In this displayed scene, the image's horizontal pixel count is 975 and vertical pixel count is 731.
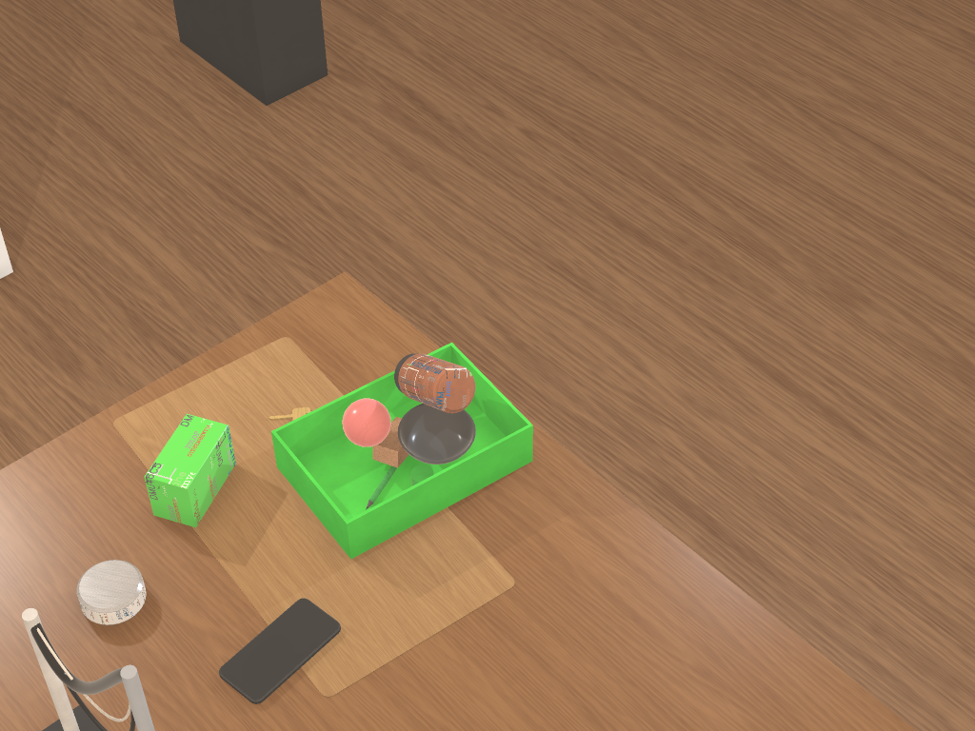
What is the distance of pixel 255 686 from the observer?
2002 mm

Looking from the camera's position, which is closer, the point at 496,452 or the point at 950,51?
the point at 496,452

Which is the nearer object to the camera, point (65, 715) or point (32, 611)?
point (32, 611)

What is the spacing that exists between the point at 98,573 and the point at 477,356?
4.475 feet

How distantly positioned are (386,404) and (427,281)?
47.47 inches

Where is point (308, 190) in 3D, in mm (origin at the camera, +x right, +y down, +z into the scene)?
(-413, -404, 3721)

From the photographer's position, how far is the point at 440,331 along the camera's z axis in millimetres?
3389

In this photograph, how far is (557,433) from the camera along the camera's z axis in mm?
3183

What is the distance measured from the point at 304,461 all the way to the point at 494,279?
51.33 inches

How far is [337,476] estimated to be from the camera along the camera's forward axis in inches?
88.51

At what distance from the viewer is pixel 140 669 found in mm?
2032

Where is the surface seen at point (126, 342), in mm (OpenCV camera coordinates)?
(-759, -49, 3378)

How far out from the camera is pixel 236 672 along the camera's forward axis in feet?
6.616

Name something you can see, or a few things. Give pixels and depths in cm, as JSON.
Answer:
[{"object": "phone", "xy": [279, 650], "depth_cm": 203.9}, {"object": "can", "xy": [111, 592], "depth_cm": 207.4}]

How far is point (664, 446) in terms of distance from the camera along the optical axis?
10.353 feet

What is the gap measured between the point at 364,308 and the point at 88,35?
6.675 ft

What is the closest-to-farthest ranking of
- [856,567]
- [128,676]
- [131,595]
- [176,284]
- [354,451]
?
[128,676] < [131,595] < [354,451] < [856,567] < [176,284]

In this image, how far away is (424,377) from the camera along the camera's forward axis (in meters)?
2.194
